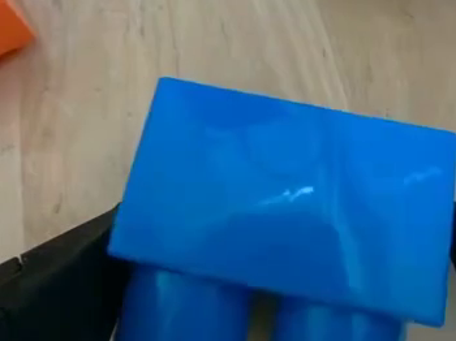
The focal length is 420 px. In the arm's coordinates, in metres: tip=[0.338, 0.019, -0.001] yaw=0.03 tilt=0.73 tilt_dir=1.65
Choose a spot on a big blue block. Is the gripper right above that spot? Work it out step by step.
Big blue block: at (287, 218)
Spot straight below the gripper: (290, 221)
Gap right in the picture ≈ -0.002 m
Gap up in the picture ≈ -0.005 m
Picture right, in the arm's axes = (cos(yaw), sin(yaw)) = (cos(0.03), sin(0.03)) = (1.000, 0.030)
Picture up, in the arm's axes = (-sin(yaw), cos(yaw)) = (-0.030, 1.000)
Move = gap right × picture right + gap up × picture up = -0.002 × (1.000, 0.030) + (-0.005) × (-0.030, 1.000) = (-0.002, -0.005) m
New position = tip + move = (0.338, 0.019) + (-0.002, -0.005) = (0.336, 0.014) m
Distance to move = √((-0.002)² + (-0.005)²) = 0.005 m
Lined up (within 0.02 m)? 0.005 < 0.02, so yes
